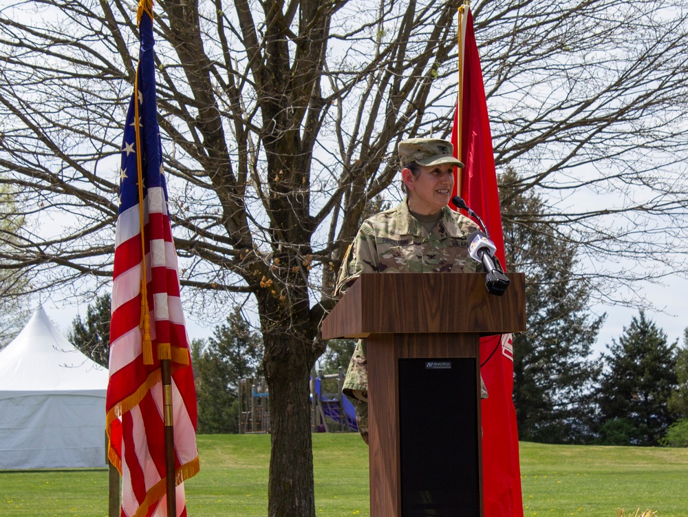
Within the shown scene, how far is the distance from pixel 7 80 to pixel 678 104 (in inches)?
264

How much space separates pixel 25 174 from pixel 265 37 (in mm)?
2538

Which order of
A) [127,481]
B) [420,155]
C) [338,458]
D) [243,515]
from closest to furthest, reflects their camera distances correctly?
[420,155] → [127,481] → [243,515] → [338,458]

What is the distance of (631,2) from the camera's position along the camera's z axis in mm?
15898

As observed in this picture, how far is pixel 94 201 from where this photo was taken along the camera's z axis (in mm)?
14305

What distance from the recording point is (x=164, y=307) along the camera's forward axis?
8.45 metres

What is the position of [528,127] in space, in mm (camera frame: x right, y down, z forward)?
(1837, -1305, 16078)

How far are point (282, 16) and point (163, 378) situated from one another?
685cm

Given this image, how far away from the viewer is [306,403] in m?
16.4

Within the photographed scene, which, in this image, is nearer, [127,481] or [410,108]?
[127,481]

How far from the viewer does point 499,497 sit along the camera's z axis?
891 cm

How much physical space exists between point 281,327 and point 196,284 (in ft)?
3.52

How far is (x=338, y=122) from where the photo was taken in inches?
666

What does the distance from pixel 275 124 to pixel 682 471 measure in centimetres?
2493

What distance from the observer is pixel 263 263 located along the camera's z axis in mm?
14414

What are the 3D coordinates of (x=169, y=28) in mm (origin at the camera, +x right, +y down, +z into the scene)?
(-1609, -2120, 14859)

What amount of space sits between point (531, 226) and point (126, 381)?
10393mm

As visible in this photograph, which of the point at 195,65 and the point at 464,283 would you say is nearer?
the point at 464,283

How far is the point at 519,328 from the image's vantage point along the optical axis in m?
5.46

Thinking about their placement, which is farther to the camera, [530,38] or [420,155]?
[530,38]

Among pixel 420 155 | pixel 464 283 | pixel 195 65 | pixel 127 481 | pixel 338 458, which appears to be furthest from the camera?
pixel 338 458

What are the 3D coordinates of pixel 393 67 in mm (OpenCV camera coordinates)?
(480, -1833, 15492)

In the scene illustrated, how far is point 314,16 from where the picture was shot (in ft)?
49.6
